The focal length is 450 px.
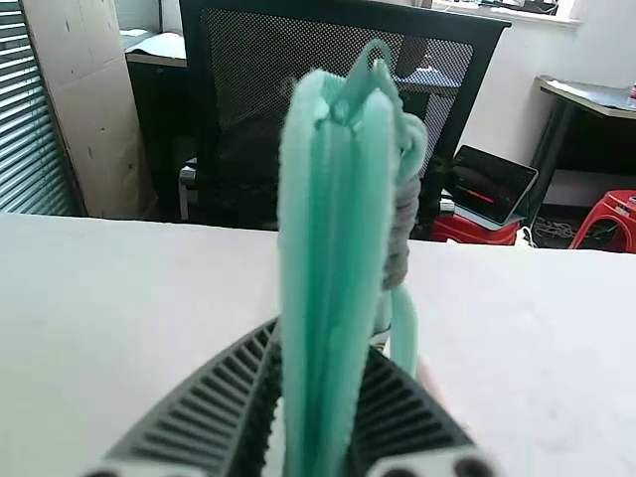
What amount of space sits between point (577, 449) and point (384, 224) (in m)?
0.282

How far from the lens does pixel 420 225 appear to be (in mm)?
774

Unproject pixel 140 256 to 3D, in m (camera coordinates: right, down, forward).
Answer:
(-0.160, 0.016, 0.400)

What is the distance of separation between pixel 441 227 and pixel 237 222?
0.590 metres

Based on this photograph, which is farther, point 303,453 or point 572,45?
point 572,45

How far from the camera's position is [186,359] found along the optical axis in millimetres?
308

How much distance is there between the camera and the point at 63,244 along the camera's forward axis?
0.401m

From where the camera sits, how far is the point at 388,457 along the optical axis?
88 mm

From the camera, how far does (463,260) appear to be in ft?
1.513

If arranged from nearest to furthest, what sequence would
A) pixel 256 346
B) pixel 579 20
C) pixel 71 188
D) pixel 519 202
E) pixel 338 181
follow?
1. pixel 338 181
2. pixel 256 346
3. pixel 71 188
4. pixel 519 202
5. pixel 579 20

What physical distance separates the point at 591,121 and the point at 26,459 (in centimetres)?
214.1

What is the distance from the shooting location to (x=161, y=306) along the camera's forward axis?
0.351 metres

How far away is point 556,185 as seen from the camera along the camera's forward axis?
203.5 cm

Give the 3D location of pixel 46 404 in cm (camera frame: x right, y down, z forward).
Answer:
(-16.1, 9.8, 26.5)

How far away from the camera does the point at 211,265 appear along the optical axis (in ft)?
1.322

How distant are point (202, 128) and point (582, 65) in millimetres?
1748

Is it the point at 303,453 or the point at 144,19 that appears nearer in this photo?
the point at 303,453

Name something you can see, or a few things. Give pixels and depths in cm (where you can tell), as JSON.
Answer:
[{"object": "pouch", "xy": [328, 279], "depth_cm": 9.5}, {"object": "grey cord", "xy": [397, 234]}]
